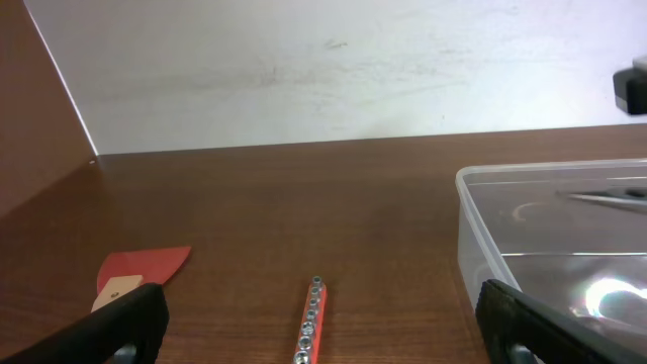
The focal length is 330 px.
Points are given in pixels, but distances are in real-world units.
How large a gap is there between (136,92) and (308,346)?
59.1 cm

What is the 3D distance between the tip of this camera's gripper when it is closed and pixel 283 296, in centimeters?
23.2

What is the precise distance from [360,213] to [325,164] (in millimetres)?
161

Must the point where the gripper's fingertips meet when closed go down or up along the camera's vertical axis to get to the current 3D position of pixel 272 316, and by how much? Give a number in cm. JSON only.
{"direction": "down", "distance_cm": 8.6}

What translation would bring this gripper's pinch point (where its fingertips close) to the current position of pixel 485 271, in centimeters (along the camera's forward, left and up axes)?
(11.3, -10.4, -2.3)

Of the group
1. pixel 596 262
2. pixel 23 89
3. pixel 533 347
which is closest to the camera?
pixel 533 347

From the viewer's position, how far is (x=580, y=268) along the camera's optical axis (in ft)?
1.010

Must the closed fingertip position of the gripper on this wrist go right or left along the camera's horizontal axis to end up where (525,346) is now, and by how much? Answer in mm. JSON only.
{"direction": "right", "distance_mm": 47}

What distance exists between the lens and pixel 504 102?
579mm

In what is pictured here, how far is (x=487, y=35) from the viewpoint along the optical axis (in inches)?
20.79

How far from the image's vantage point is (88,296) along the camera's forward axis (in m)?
0.333

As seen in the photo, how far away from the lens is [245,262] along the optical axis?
14.16 inches

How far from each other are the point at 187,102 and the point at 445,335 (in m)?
0.578

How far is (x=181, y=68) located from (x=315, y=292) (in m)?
0.497

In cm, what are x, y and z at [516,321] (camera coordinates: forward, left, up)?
(7.7, -4.5, -3.3)

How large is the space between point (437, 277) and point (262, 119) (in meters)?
0.442

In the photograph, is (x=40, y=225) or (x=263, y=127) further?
(x=263, y=127)

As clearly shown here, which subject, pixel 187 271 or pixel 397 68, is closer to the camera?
pixel 187 271

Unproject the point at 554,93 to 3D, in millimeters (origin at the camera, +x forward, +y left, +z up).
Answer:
(564, -399, 155)

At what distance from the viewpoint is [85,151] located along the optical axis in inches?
26.07

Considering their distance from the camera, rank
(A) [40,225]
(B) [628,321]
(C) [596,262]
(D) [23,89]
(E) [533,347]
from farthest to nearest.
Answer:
(D) [23,89] → (A) [40,225] → (C) [596,262] → (B) [628,321] → (E) [533,347]

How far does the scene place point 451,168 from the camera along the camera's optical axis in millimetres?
503

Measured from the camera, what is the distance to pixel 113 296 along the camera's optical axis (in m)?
0.308

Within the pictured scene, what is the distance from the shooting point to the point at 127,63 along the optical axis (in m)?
0.595

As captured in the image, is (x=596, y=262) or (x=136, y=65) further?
(x=136, y=65)

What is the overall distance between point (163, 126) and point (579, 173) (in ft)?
2.182

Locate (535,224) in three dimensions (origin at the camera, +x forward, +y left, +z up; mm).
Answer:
(317, -205, -41)
